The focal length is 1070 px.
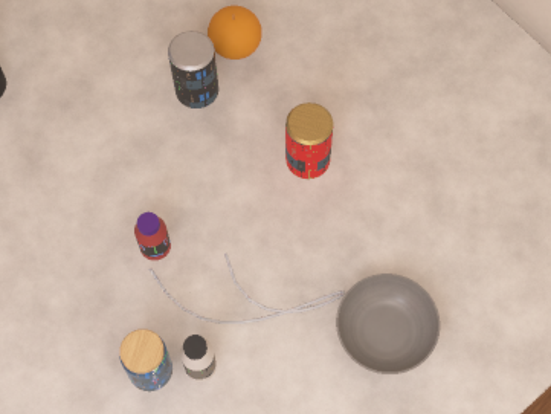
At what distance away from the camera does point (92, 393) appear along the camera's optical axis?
4.799 ft

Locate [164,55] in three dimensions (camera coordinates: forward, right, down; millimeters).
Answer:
(1666, -172, -234)

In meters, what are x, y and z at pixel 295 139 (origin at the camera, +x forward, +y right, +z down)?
(1.475, 0.027, -0.092)

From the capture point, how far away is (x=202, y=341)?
4.531 feet

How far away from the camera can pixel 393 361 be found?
4.808 ft

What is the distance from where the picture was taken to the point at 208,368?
1.422 meters

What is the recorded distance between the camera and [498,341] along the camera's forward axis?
1483 millimetres

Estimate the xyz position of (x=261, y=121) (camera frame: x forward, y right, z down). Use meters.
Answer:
(1.620, -0.021, -0.129)

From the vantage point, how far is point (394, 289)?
4.907 ft

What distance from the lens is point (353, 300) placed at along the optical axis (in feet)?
4.877

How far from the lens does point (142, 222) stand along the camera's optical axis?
146.0 centimetres

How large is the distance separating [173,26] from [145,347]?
55.5 centimetres

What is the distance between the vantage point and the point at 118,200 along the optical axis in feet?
5.157
